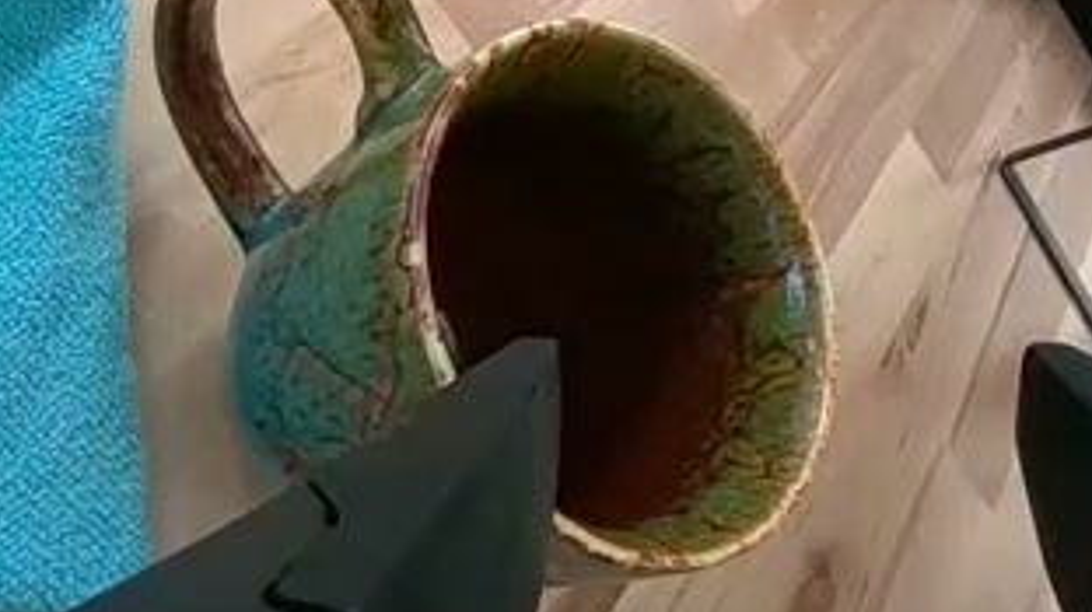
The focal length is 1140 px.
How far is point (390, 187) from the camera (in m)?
0.185
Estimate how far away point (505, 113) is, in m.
0.231
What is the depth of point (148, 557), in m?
0.227
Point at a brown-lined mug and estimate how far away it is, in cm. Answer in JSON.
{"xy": [554, 197], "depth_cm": 25.9}
